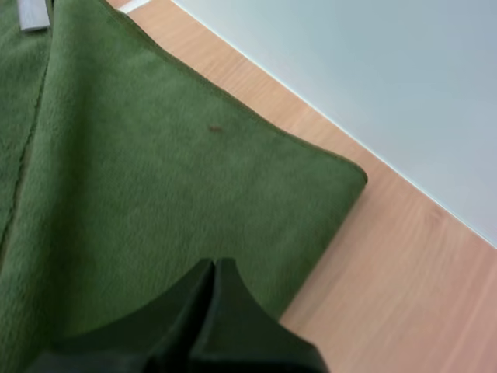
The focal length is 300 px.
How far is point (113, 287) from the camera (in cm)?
18.9
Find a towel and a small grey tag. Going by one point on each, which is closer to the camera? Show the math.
Towel: at (138, 172), depth ≈ 22.1 cm
Small grey tag: at (33, 15), depth ≈ 26.9 cm
Depths: 22.1 < 26.9
Closer: towel
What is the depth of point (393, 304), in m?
0.20
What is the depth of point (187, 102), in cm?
24.8
